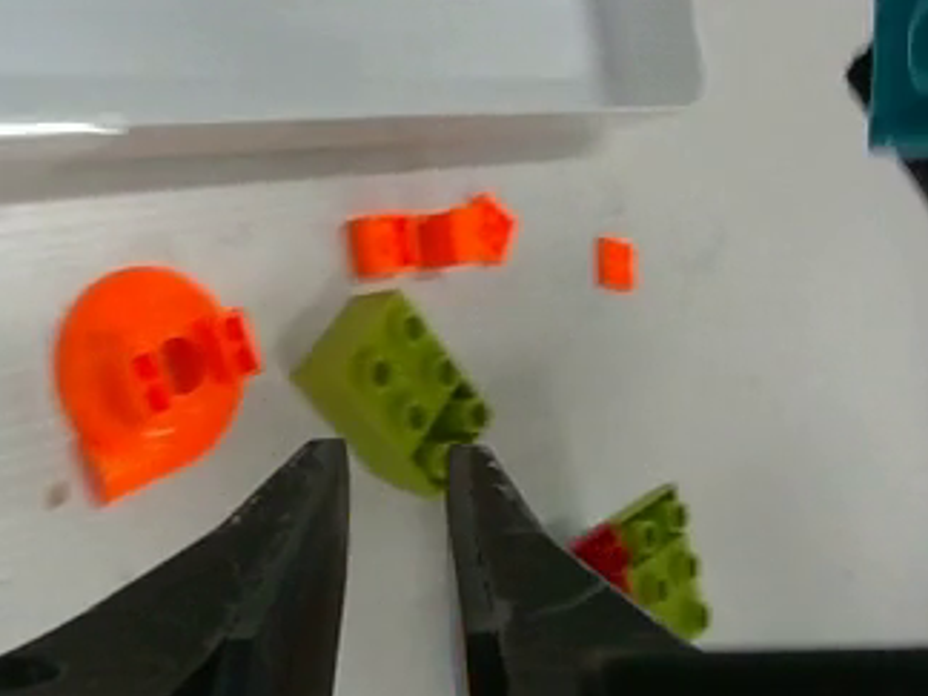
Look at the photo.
Which direction, left or right, must x grow across the image so that the lime green brick at (376,373) gets a larger x than the translucent orange round lego at (153,365)?
right
Starting your eye at the lime green brick at (376,373) in the image and moving it to the translucent orange round lego at (153,365), does your gaze move right or left?
left
